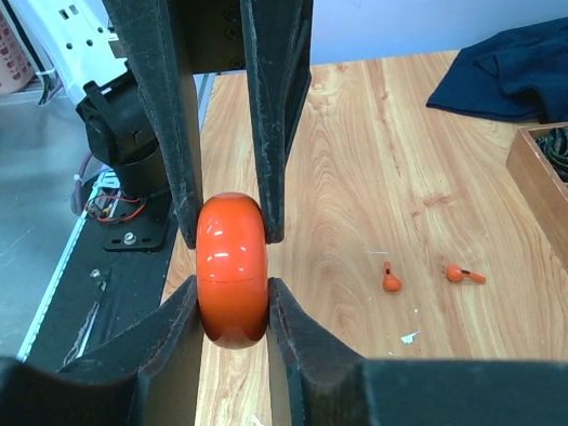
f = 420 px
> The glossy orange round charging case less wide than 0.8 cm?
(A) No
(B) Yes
A
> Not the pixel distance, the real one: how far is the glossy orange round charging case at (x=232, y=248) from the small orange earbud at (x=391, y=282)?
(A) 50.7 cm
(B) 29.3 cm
B
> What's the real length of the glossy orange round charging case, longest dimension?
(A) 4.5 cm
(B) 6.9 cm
A
